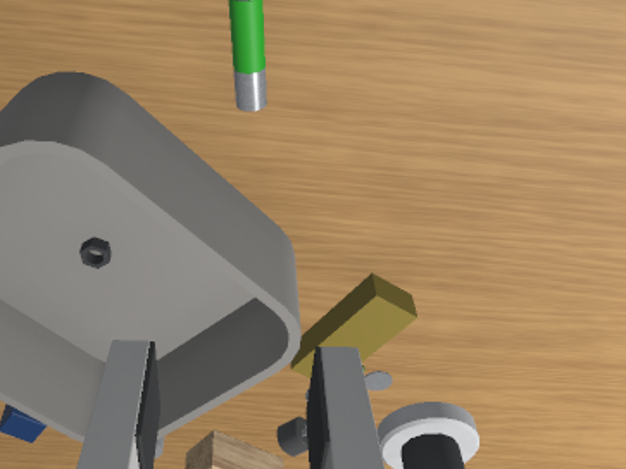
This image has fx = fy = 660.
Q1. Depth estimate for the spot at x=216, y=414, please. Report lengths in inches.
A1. The spot at x=216, y=414 sits about 23.7 inches away.

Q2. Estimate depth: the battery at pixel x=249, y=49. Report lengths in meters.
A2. 0.360 meters or so.

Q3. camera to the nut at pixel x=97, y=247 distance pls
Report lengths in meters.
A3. The depth is 0.448 meters.

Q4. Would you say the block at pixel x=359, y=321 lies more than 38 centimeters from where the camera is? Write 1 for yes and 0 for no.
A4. 1

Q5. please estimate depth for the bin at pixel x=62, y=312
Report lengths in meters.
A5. I'd say 0.500 meters.

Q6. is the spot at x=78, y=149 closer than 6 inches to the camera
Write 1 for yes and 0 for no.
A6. 0

